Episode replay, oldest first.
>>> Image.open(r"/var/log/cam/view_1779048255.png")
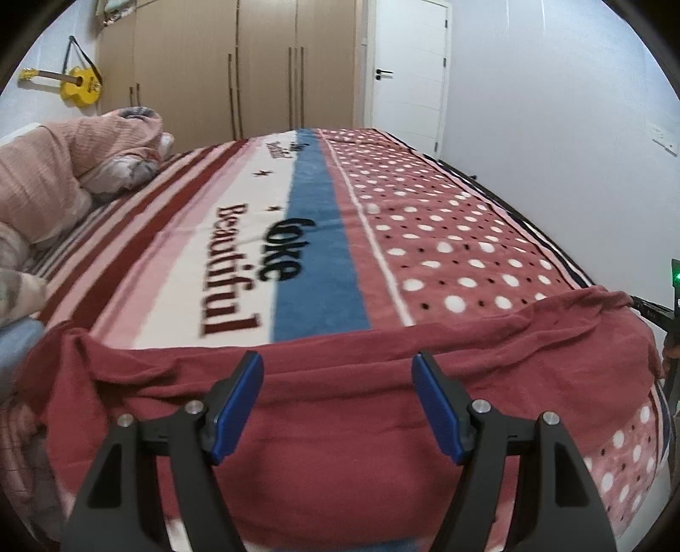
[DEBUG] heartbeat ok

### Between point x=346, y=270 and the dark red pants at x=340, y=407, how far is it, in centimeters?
around 14.6 cm

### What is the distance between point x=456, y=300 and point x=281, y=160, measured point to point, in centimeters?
around 59.3 cm

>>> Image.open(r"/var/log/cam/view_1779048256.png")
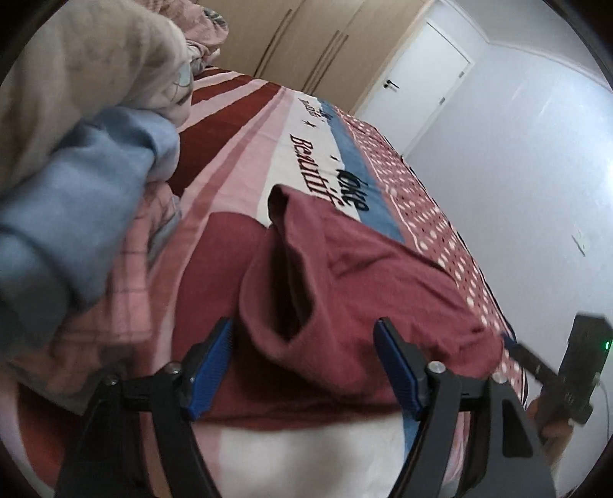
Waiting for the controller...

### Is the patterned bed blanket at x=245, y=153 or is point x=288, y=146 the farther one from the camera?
point x=288, y=146

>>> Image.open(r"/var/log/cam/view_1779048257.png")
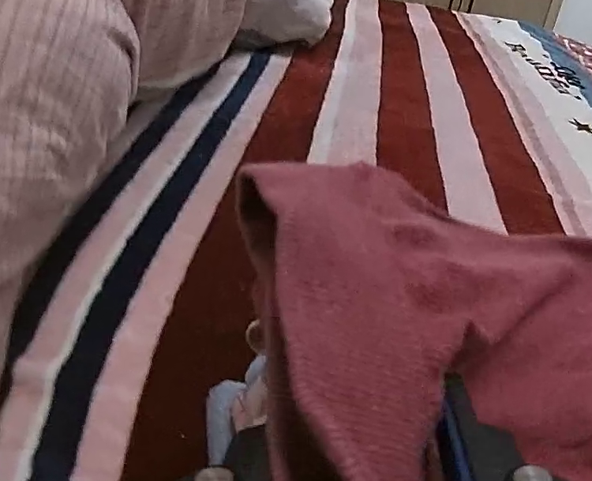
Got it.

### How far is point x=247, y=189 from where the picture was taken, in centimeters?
around 12.6 cm

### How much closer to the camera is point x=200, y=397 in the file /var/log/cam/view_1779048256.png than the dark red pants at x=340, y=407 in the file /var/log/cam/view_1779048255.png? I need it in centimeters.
8.1 cm

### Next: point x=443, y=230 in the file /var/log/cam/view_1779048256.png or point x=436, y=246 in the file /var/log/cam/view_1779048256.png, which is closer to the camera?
point x=436, y=246 in the file /var/log/cam/view_1779048256.png

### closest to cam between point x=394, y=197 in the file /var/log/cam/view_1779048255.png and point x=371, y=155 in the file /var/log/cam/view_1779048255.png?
point x=394, y=197 in the file /var/log/cam/view_1779048255.png

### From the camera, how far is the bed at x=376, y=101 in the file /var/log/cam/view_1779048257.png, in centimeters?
around 68.4 cm

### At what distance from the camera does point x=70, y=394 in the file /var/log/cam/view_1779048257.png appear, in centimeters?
around 29.3 cm

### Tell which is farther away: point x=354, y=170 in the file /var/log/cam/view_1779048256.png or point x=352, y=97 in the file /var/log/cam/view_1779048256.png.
point x=352, y=97 in the file /var/log/cam/view_1779048256.png

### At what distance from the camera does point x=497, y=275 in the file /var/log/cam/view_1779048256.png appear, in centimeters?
around 130.0 cm

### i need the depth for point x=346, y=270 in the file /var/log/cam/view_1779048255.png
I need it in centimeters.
around 26.1 cm

